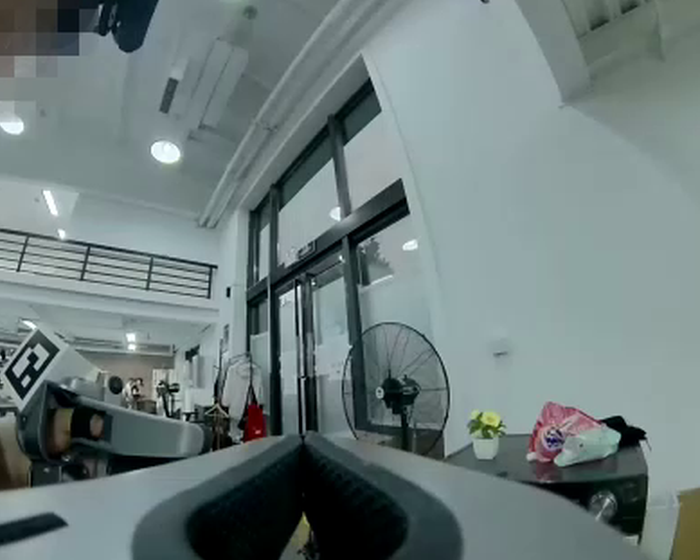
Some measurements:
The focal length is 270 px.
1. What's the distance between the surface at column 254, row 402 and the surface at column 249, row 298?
Somewhere around 1.9 m.
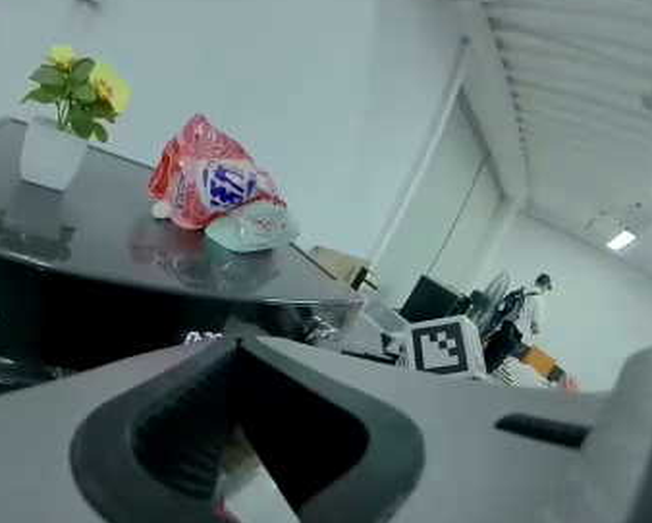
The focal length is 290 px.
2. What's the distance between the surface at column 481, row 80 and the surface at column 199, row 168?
Somewhere around 2.7 m.
